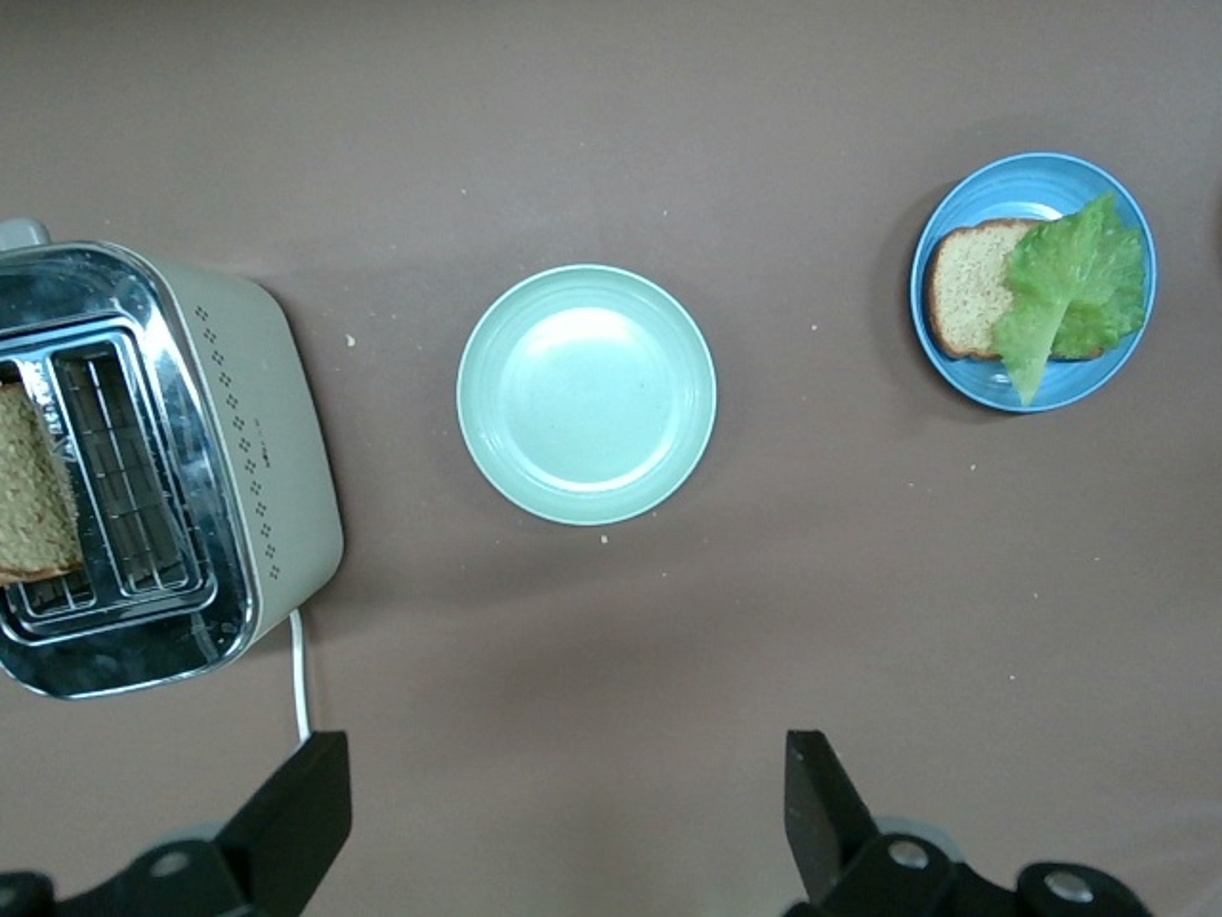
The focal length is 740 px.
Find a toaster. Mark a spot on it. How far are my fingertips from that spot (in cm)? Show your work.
Where the fingertips would meet: pixel (570, 746), depth ~ 16.4 cm
Toaster: pixel (159, 367), depth ~ 39.5 cm
Forward = object depth - fingertip depth = 39.5 - 16.4 = 23.1 cm
Right of the fingertips ~ -23.6 cm
Down from the fingertips ~ -11.6 cm
Total distance = sqrt(forward**2 + right**2 + down**2) = sqrt(23.1**2 + (-23.6)**2 + (-11.6)**2) = 35.0 cm
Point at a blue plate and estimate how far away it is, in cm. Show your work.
Pixel: (1045, 186)
Opposite edges: (1033, 153), (1033, 411)
Size in pixels = 411 - 153 = 258 px
Actual size ~ 19.9 cm
Depth = focal length * actual size / size in pixels = 740 * 19.9 / 258 = 57.1 cm
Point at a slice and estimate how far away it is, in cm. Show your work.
Pixel: (969, 297)
Opposite edges: (951, 356), (989, 220)
Size in pixels = sqrt((989 - 951)**2 + (356 - 220)**2) = 141 px
Actual size ~ 10.8 cm
Depth = focal length * actual size / size in pixels = 740 * 10.8 / 141 = 56.7 cm
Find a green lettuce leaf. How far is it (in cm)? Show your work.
Pixel: (1075, 276)
Opposite edges: (993, 341), (1141, 242)
Size in pixels = sqrt((1141 - 993)**2 + (341 - 242)**2) = 178 px
Actual size ~ 14.2 cm
Depth = focal length * actual size / size in pixels = 740 * 14.2 / 178 = 59.0 cm
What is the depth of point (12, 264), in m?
0.383
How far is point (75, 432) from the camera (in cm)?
39.9
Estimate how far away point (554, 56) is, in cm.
55.4
